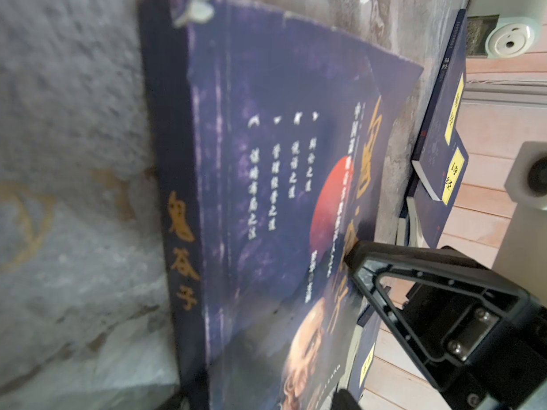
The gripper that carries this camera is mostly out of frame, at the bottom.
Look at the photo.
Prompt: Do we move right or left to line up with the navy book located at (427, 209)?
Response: right

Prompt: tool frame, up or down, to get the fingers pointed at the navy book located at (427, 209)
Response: down

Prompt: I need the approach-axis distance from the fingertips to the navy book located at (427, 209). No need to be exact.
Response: 33 cm

